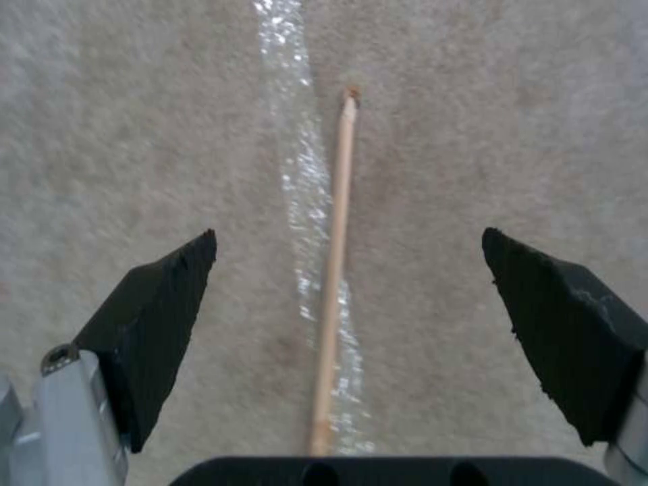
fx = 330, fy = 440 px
**Question:** From the camera, how far is the point at (x=542, y=348) in centimeters?
**Answer:** 9.5 cm

**Question:** depth from camera for the point at (x=25, y=322)
Report lengths in centimeters.
**Answer:** 24.2 cm

**Question:** Which has the larger distance to the camera, the point at (x=131, y=400) or the point at (x=630, y=49)?
**Answer:** the point at (x=630, y=49)

**Question:** Range to the point at (x=67, y=306) in centimeters?
**Answer:** 24.7 cm

**Question:** What depth does the camera see the point at (x=428, y=393) at in centimeters?
**Answer:** 27.4 cm

**Question:** camera to the point at (x=464, y=290) distance pls
Report lengths in centimeters.
**Answer:** 29.0 cm

